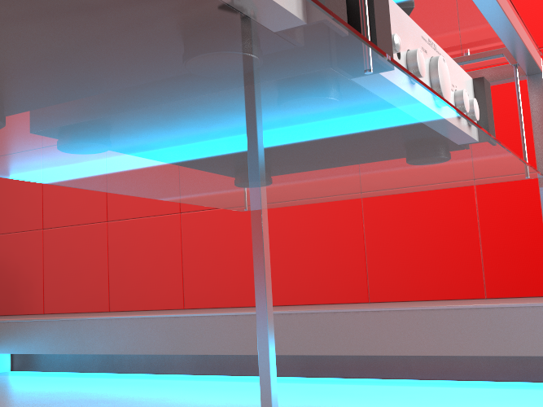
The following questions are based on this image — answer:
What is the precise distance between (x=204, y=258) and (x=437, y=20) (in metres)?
2.78

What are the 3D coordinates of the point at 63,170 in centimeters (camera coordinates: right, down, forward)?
(-24, -4, 83)

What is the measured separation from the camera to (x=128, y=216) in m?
3.94

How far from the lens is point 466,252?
10.1ft

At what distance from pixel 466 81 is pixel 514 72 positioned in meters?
0.30

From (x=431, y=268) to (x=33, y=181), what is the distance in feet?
8.11

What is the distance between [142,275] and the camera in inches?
152

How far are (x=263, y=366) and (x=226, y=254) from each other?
226cm

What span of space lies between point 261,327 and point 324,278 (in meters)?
2.00

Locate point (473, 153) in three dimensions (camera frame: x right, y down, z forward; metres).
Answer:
(0.24, -0.06, 0.88)

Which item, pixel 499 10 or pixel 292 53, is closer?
pixel 292 53

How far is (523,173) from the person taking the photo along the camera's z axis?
1.07 m

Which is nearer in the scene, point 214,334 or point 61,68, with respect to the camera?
point 61,68

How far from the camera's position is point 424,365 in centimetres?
252

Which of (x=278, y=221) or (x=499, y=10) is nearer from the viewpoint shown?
(x=499, y=10)

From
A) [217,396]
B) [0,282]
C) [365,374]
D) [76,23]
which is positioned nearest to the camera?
[76,23]

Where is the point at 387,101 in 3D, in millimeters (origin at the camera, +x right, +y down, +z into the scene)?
(96, -85, 605)

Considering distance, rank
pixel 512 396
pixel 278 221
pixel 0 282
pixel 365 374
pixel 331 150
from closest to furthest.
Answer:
1. pixel 331 150
2. pixel 512 396
3. pixel 365 374
4. pixel 278 221
5. pixel 0 282

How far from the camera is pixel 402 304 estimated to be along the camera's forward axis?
2.86 metres

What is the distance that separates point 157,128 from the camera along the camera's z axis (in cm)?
65

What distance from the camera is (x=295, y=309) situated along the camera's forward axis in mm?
2745

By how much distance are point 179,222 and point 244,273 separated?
0.48 metres

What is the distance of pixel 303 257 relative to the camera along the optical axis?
3.43 m
